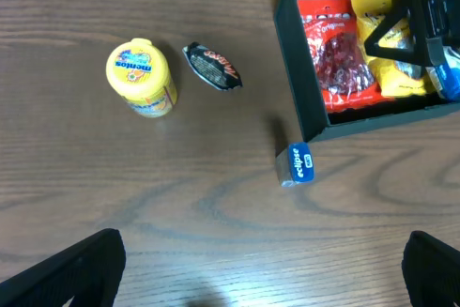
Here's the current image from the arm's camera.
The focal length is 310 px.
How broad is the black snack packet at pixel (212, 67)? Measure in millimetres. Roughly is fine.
~38 millimetres
